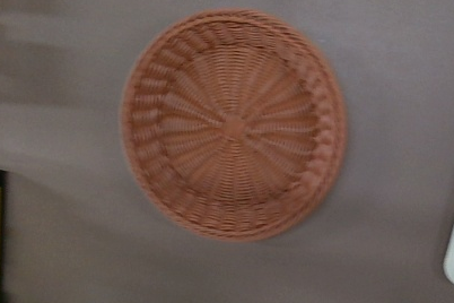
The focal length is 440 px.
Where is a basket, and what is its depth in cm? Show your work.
Location: (234, 117)
Edge pixels: (152, 42), (316, 206)
Span in pixels = sqrt((316 - 152)^2 + (206 - 42)^2) = 232 px
True span: about 29.2 cm
Distance from the camera = focal length * true span / span in pixels = 440 * 29.2 / 232 = 55.4 cm
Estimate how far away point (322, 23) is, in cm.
56.9
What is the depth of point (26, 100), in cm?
64.5
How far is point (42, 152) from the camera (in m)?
0.659
